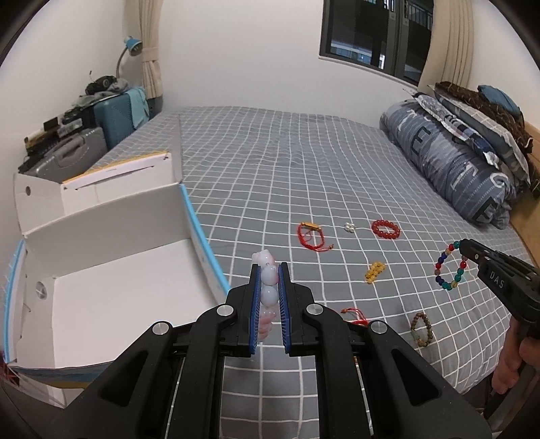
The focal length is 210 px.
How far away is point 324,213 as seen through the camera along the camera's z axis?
19.07 inches

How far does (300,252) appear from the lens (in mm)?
376

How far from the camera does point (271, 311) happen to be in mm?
114

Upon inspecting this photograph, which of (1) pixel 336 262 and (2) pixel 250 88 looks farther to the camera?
(2) pixel 250 88

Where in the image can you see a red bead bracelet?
(385,229)

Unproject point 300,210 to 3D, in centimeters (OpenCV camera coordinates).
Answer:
(7.5, -2.6, 48.4)

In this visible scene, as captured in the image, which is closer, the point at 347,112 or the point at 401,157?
the point at 401,157

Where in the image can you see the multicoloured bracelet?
(451,268)

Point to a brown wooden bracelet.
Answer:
(422, 329)

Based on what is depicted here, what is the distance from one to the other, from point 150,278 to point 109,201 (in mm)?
140

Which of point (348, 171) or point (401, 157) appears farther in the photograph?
point (401, 157)

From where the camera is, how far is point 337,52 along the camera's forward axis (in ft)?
2.98

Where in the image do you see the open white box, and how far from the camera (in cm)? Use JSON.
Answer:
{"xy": [111, 270], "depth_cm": 28.8}

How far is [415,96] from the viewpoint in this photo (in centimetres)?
76.0

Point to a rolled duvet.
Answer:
(448, 158)

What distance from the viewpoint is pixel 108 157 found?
2.199 ft

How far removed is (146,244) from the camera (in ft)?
1.07

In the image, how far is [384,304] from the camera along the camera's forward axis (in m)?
0.29

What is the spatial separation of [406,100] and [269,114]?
0.89m

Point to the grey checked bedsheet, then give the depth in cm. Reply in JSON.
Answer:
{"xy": [303, 162], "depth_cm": 72.1}

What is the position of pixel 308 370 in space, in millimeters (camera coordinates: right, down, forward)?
(52, 191, 214)

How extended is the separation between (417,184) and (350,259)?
64.0 centimetres

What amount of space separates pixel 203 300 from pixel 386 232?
41.0 cm
